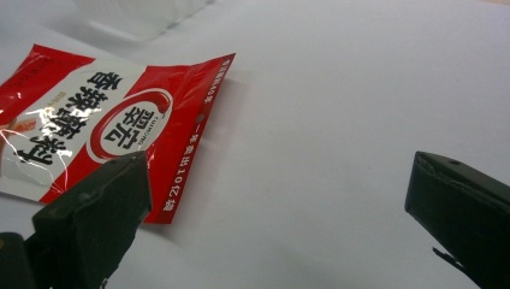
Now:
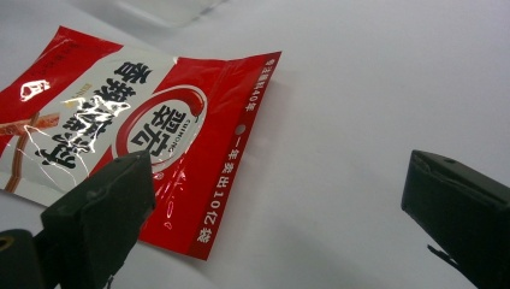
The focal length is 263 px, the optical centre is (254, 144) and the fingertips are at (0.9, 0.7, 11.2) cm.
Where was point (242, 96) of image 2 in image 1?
[201, 92]
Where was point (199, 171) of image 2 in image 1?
[165, 155]
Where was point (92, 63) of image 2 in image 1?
[65, 74]
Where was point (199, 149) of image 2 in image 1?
[165, 139]
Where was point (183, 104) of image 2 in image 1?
[151, 104]
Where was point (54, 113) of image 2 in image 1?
[31, 118]
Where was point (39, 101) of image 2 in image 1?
[16, 109]
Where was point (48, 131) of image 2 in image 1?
[26, 134]
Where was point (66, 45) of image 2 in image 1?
[41, 60]
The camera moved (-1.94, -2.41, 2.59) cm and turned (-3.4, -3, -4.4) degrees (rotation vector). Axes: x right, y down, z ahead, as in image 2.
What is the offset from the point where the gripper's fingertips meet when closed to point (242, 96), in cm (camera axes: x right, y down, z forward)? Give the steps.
In image 1: (201, 92)
Lens distortion: small
With the camera's turn undone = (201, 92) rotated by (3.4, 3, 4.4) degrees = (219, 73)
Shift in x = 219 - 242 = -23 px
Pixels from centre = 219 - 254 = -35 px
Depth = (focal length * move right - pixels from centre * move ahead) / shift = (263 * (-1.94) - (-35) * 2.59) / (-23) = (-510.22 - (-90.65)) / (-23) = -419.57 / (-23) = 18.2 cm
Right of the camera = (x - centre x) * depth / focal length = (242 - 254) * 18.2 / 263 = -0.8 cm
Down from the camera = (y - centre y) * depth / focal length = (96 - 144) * 18.2 / 263 = -3.3 cm
Offset = (right, down, depth) - fingertips = (-0.8, -3.3, 18.2) - (0.9, 0.7, 11.2) = (-1.7, -4.0, 7.0) cm
Would the fingertips close on that exact spot? no
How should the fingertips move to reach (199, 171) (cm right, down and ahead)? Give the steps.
In image 1: (165, 155)
Lens distortion: small
With the camera's turn undone = (165, 155) rotated by (3.4, 3, 4.4) degrees = (180, 133)
Shift in y = 133 - 171 = -38 px
Pixels from centre = 133 - 144 = -11 px
Depth = (focal length * move down - pixels from centre * move ahead) / shift = (263 * (-2.41) - (-11) * 2.59) / (-38) = (-633.83 - (-28.49)) / (-38) = -605.34 / (-38) = 15.9 cm
Right of the camera = (x - centre x) * depth / focal length = (199 - 254) * 15.9 / 263 = -3.3 cm
Down from the camera = (y - centre y) * depth / focal length = (171 - 144) * 15.9 / 263 = 1.6 cm
Offset = (right, down, depth) - fingertips = (-3.3, 1.6, 15.9) - (0.9, 0.7, 11.2) = (-4.2, 0.9, 4.7) cm
Would the fingertips close on that exact spot? no
